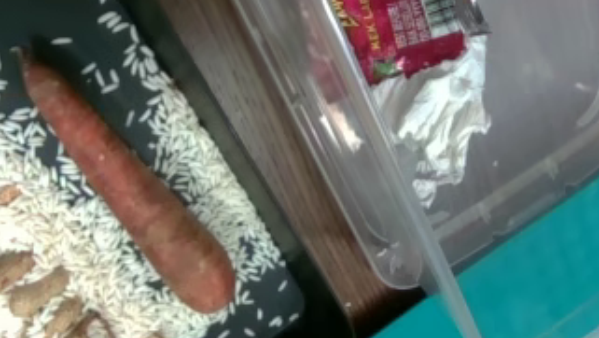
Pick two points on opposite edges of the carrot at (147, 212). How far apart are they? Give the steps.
Real span ~ 11.9 cm
Opposite edges: (23, 72), (229, 304)
Span in the image = sqrt((229 - 23)**2 + (304 - 72)**2) = 310 px
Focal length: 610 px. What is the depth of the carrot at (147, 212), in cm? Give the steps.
Distance = focal length * real span / span in the image = 610 * 11.9 / 310 = 23.4 cm
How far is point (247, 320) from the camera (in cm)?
29.8
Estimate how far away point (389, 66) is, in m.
0.23
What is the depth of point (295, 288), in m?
0.30
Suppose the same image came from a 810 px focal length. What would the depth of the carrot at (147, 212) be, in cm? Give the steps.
Distance = focal length * real span / span in the image = 810 * 11.9 / 310 = 31.1 cm
